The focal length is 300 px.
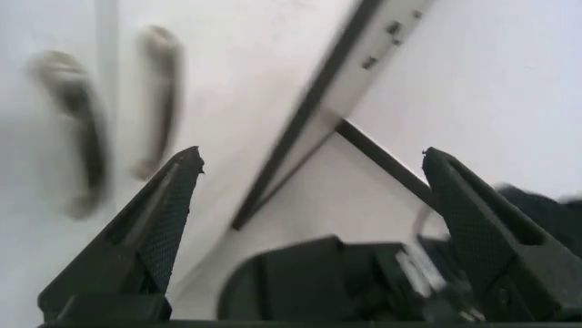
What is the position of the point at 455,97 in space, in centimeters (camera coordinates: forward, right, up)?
(97.2, 54.1, 22.6)

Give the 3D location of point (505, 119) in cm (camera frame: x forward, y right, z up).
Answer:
(94.0, 68.3, 14.7)

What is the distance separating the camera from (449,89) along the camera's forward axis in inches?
37.88

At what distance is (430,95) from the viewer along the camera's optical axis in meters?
0.995

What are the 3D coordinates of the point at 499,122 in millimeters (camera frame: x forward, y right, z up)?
(950, 673, 140)

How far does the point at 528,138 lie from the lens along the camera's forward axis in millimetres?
924

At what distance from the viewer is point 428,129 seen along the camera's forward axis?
1059mm

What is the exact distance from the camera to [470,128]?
3.259ft

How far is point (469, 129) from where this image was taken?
996 mm

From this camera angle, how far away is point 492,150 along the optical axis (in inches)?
38.75

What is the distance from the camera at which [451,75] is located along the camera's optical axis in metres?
0.932

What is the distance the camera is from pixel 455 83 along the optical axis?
37.21 inches
